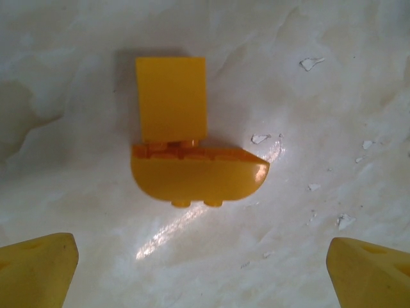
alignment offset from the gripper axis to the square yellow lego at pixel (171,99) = Left 1 centimeter and up 4 centimeters
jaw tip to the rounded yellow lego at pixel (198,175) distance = 3 centimeters
